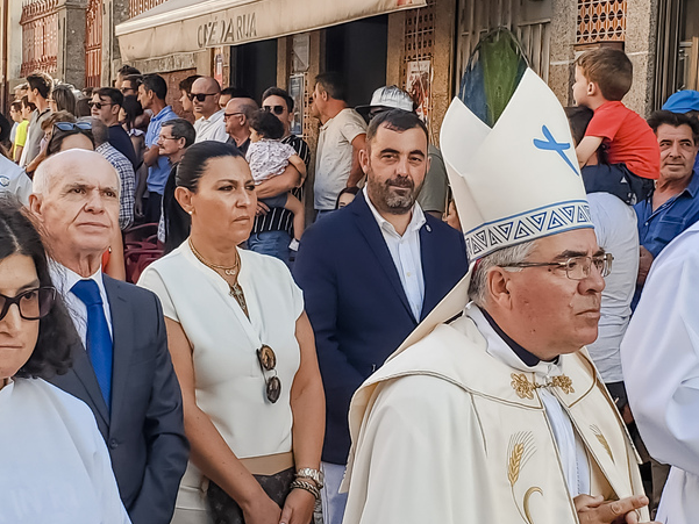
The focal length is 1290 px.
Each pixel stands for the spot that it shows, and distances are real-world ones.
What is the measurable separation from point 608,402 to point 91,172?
62.9 inches

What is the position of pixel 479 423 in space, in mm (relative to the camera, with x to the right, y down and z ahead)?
(268, 332, 2635)

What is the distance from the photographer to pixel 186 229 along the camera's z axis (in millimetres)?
5863

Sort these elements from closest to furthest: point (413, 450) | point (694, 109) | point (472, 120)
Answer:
1. point (413, 450)
2. point (472, 120)
3. point (694, 109)

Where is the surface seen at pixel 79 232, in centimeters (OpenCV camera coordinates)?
(-74, -8, 357)

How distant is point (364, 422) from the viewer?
277cm

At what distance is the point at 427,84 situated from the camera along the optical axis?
1216 cm

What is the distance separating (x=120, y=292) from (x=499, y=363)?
1.13 metres

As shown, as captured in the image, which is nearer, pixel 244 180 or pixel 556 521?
pixel 556 521

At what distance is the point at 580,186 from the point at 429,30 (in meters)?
9.38

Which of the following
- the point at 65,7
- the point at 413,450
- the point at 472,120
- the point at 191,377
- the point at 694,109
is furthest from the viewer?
the point at 65,7

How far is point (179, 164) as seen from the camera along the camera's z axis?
14.2 ft

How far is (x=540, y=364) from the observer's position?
287 centimetres

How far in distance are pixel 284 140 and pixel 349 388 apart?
16.7ft

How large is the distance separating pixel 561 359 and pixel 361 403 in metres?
0.51

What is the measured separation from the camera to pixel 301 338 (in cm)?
409

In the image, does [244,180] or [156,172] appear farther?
[156,172]

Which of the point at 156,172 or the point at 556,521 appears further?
the point at 156,172

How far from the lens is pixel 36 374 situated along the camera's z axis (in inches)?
102

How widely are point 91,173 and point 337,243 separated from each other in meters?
1.11

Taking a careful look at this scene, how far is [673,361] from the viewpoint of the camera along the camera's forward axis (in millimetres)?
3302

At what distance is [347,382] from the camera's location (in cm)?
437

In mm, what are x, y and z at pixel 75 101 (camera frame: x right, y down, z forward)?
(-3226, -1884, 15424)
